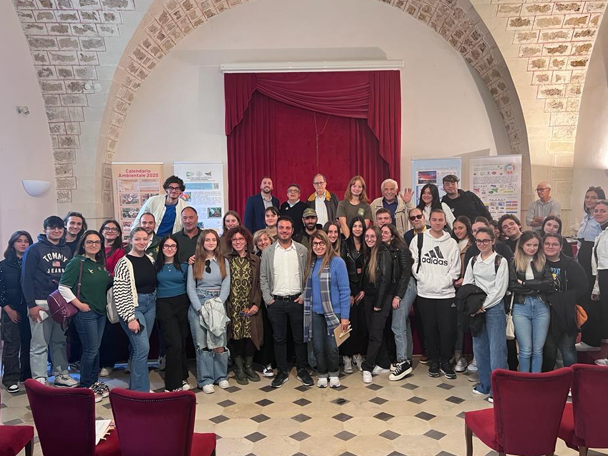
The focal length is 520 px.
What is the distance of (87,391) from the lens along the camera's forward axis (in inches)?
104

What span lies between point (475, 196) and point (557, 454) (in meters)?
3.52

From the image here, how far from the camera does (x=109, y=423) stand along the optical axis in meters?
3.14

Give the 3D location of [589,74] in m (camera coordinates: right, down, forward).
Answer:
(4.05, -2.17, 7.33)

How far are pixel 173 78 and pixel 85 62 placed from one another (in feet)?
4.49

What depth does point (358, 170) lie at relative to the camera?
8400mm

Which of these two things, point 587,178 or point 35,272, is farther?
point 587,178

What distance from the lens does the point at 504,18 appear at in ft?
23.5

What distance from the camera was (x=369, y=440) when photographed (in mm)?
3772

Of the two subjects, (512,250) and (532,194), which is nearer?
(512,250)

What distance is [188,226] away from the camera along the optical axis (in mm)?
5066

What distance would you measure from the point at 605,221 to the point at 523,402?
3.09 metres

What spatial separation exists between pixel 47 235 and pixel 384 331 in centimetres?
335

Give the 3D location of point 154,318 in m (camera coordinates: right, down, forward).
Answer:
(-1.33, 0.80, 4.63)

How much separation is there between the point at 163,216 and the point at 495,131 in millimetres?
5551

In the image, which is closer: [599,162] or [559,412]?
[559,412]

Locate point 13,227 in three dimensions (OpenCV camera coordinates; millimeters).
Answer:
(-3753, -9, 6748)

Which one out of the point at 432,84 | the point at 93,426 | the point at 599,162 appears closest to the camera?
the point at 93,426

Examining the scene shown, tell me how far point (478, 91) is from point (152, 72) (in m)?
5.26

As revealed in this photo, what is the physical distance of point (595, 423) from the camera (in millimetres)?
2780

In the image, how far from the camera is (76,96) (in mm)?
7677

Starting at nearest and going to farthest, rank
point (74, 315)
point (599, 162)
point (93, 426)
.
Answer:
1. point (93, 426)
2. point (74, 315)
3. point (599, 162)

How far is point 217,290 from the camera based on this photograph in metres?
4.76
